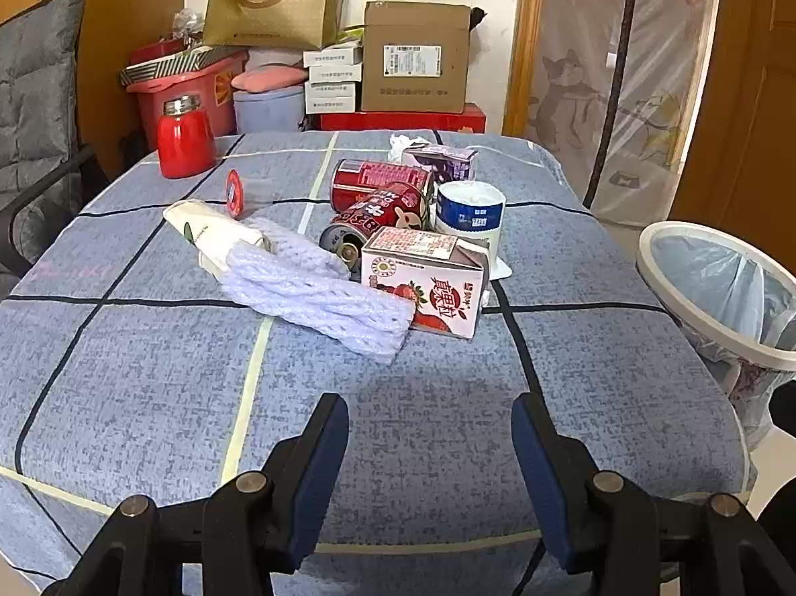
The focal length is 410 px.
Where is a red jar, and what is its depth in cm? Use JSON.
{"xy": [186, 139], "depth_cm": 43.4}
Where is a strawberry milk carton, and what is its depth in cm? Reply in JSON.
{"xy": [443, 271], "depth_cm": 23.0}
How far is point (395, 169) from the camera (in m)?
0.350
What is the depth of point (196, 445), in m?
0.172
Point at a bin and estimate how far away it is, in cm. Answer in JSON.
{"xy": [752, 323], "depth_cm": 40.5}
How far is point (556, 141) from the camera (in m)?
1.392
